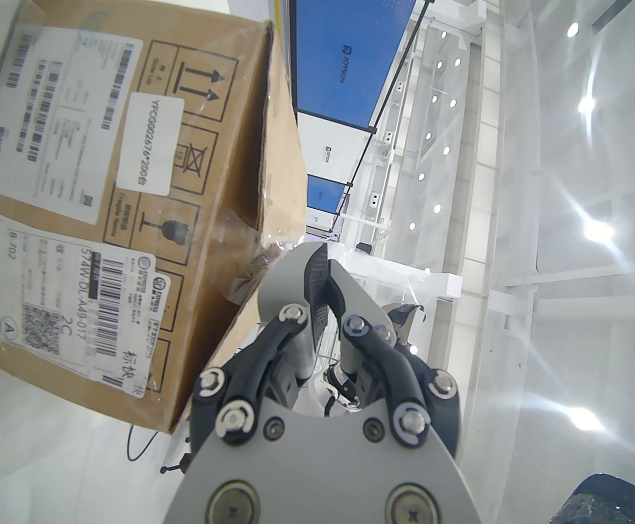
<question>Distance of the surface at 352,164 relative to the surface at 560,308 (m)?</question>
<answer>The Euclidean distance from the surface at 560,308 to the surface at 352,164 measures 3.90 m.</answer>
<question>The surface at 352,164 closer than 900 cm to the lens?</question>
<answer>Yes</answer>
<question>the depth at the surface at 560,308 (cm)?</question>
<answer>The surface at 560,308 is at a depth of 345 cm.</answer>
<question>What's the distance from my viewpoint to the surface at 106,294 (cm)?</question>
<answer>From where the picture was taken, the surface at 106,294 is about 12 cm away.</answer>
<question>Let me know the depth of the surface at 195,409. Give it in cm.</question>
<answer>In this image, the depth of the surface at 195,409 is roughly 6 cm.</answer>
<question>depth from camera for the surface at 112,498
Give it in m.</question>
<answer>The estimated depth of the surface at 112,498 from the camera is 1.33 m.</answer>
